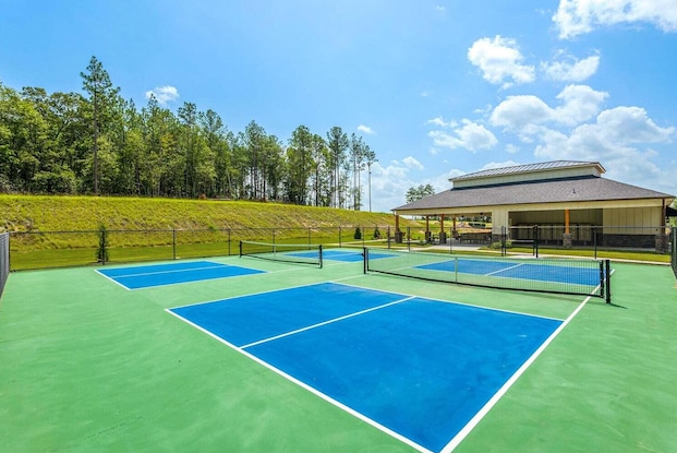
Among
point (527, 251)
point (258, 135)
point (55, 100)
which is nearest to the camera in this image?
point (527, 251)

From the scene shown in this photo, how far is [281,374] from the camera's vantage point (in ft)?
15.3

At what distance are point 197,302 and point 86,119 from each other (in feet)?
178

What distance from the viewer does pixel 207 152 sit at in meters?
59.6

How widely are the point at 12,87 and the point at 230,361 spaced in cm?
6150

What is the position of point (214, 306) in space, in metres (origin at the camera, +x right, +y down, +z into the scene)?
(-3.31, 2.11, 8.86)

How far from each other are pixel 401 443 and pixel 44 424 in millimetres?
3788

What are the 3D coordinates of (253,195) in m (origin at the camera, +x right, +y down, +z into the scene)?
(-19.22, -6.93, 75.04)

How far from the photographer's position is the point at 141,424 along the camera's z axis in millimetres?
3548

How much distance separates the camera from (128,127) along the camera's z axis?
195 feet

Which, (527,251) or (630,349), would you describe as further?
(527,251)

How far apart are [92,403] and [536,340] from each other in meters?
6.78

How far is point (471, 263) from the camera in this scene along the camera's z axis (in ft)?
56.4

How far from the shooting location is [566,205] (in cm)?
2352

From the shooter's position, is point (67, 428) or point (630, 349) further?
point (630, 349)

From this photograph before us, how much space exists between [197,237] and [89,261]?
15.7m

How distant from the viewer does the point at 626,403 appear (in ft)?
12.6

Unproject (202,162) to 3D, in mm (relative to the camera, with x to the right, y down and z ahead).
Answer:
(-24399, -11542, 59430)

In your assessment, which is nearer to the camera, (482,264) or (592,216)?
(482,264)

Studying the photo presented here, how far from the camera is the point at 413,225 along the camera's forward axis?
68845 mm

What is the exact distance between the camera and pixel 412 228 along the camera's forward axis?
2453 inches

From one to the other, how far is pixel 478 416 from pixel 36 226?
117 ft

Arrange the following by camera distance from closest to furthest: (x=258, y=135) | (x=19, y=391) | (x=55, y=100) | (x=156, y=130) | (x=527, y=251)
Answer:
(x=19, y=391)
(x=527, y=251)
(x=55, y=100)
(x=156, y=130)
(x=258, y=135)
